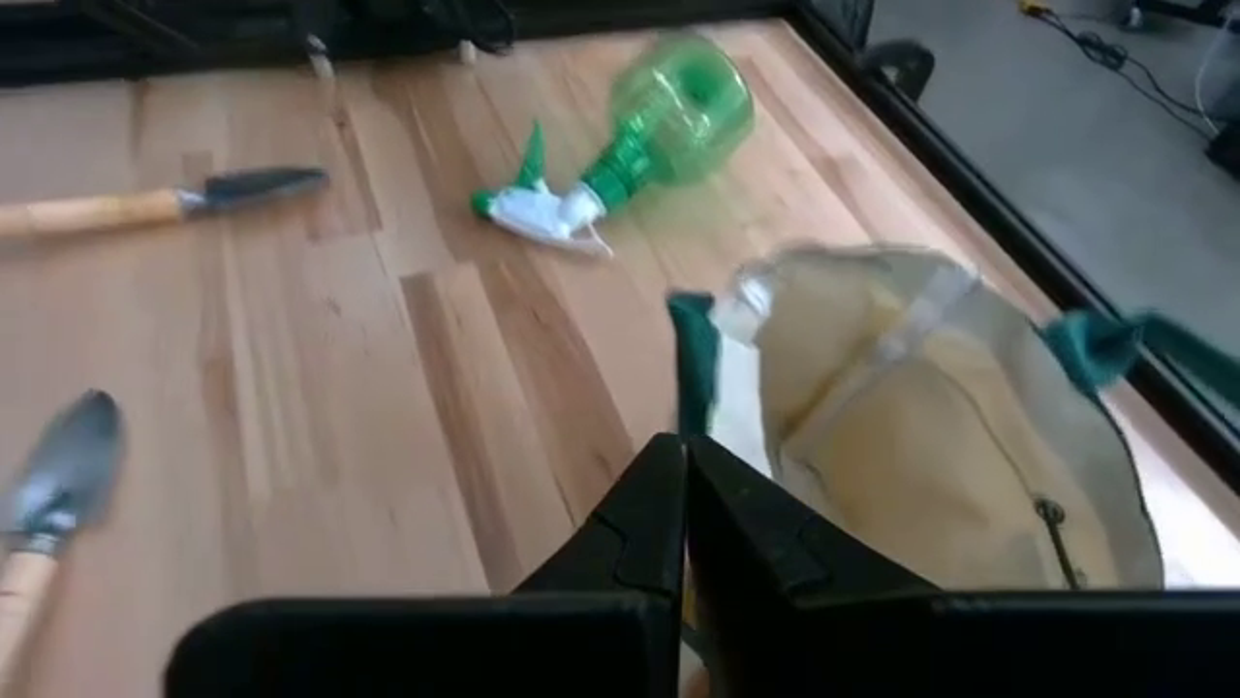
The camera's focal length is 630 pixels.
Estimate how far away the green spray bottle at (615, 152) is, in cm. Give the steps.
Actual size ≈ 17.2 cm
Edges: (517, 233), (729, 61)
Apparent size = sqrt((729 - 517)^2 + (233 - 61)^2) = 273 px
Distance from the camera = focal length * actual size / apparent size = 630 * 17.2 / 273 = 39.7 cm
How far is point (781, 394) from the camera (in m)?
0.28
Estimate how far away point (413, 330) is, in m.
0.35
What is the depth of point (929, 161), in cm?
49.8
